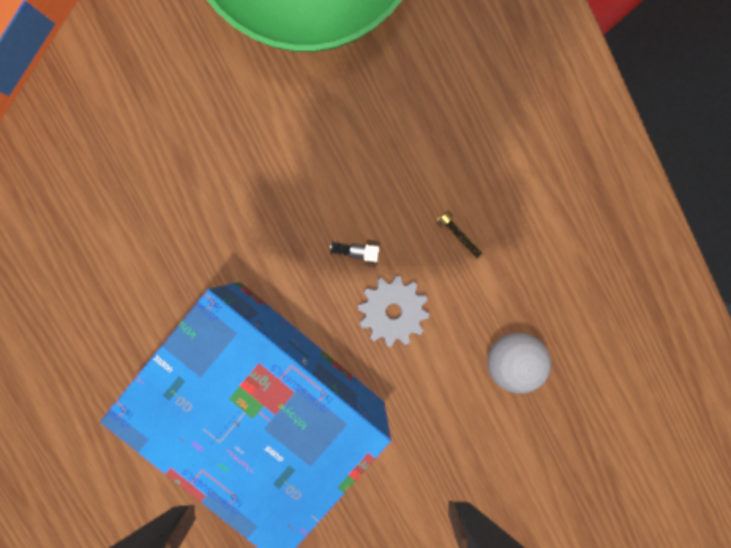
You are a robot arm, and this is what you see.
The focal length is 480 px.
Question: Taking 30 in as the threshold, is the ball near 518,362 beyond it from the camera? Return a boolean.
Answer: False

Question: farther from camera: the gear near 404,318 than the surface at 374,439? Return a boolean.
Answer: True

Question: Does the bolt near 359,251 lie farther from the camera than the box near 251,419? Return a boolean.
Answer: True

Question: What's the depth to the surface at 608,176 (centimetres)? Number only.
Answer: 33.6

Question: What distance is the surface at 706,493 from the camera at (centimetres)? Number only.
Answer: 34.6

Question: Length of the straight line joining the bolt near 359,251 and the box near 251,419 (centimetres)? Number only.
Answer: 12.7

